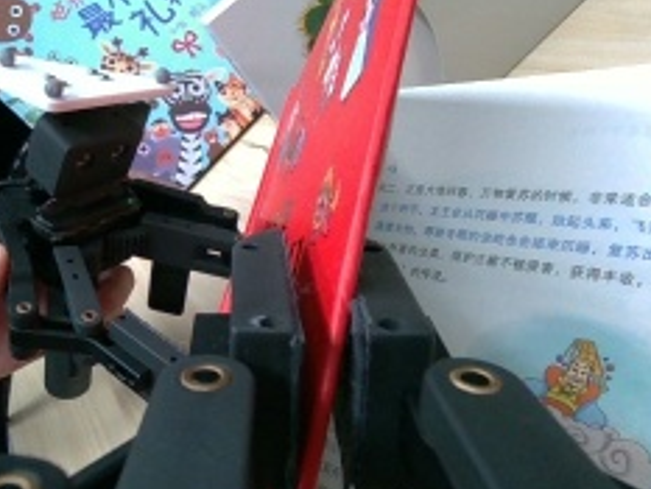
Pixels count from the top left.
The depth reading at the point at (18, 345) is 18.9 cm.
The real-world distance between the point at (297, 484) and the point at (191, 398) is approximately 2.7 cm.
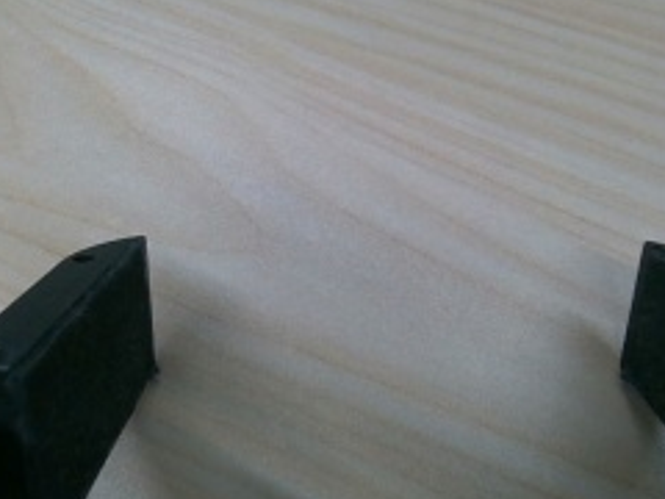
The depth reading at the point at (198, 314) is 10.3 cm.
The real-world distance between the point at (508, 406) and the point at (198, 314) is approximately 5.3 cm.
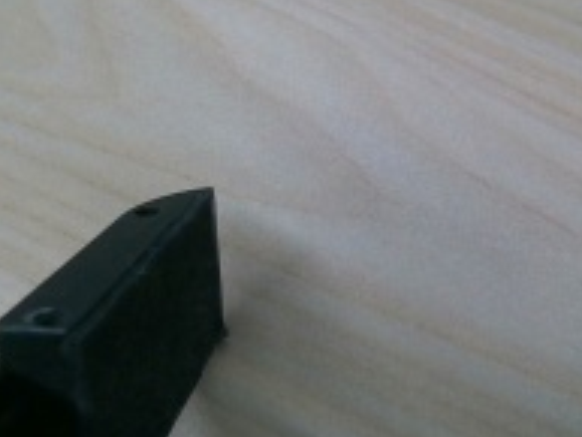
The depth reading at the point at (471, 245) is 10.3 cm.
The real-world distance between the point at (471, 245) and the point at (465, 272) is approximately 0.5 cm.
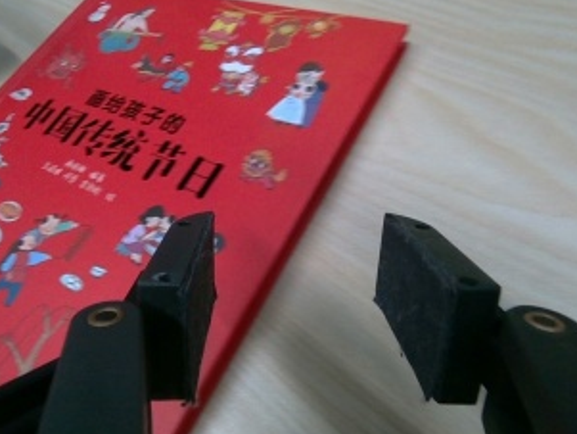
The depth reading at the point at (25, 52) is 21.7 cm.
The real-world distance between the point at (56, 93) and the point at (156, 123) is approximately 6.1 cm.
